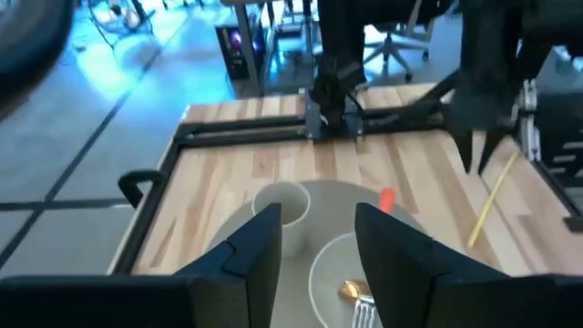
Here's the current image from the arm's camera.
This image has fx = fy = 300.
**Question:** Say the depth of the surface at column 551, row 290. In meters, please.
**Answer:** about 0.035 meters

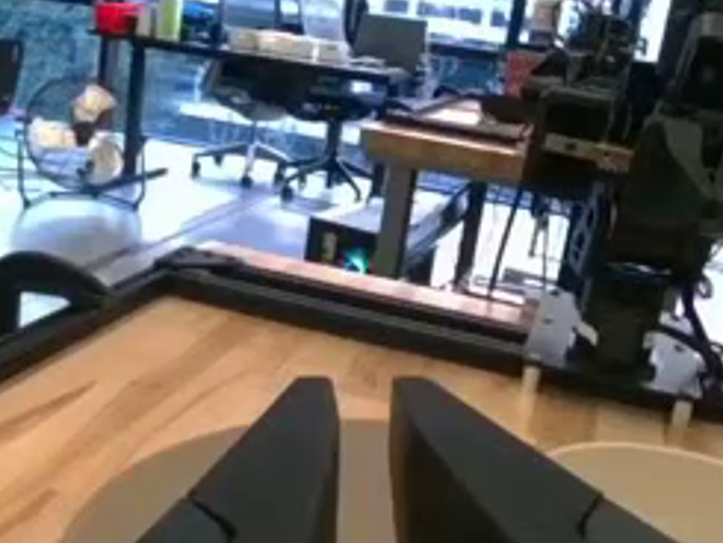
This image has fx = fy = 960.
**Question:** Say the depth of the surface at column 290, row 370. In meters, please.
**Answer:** about 0.692 meters

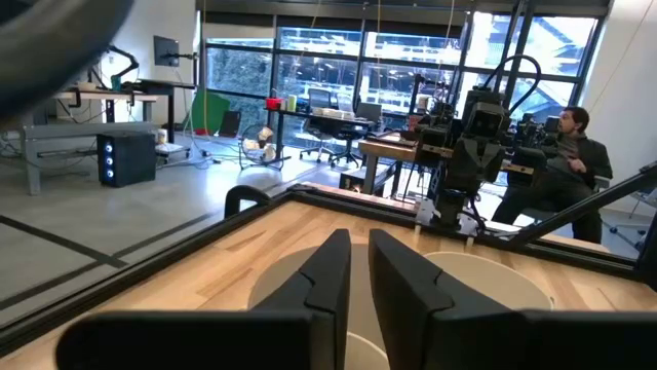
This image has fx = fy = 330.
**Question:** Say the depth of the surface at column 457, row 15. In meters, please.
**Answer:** about 4.016 meters

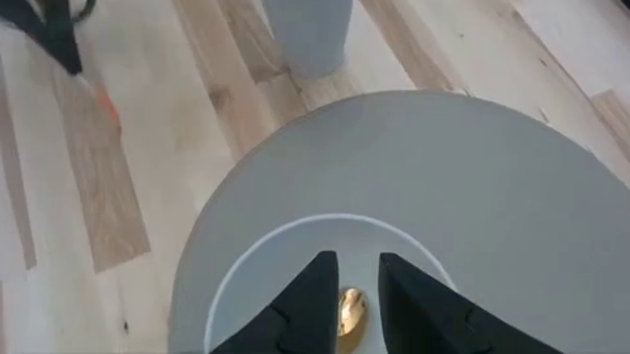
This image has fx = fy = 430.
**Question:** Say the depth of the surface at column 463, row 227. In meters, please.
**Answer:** about 0.322 meters

